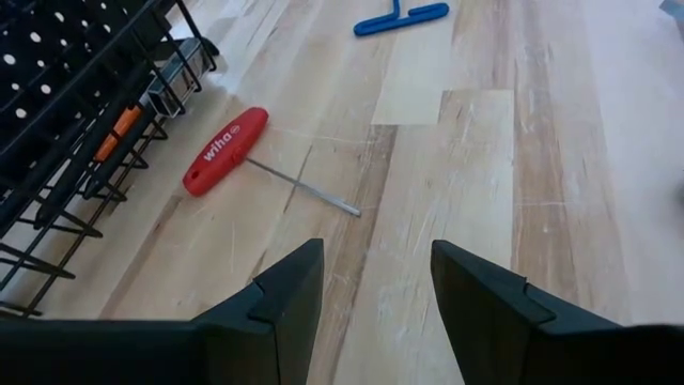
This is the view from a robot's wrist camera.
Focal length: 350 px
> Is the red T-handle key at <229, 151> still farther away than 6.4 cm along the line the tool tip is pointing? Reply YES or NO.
YES.
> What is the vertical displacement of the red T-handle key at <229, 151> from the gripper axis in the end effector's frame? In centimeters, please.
Up by 0.4 cm.
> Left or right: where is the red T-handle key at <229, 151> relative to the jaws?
Left.
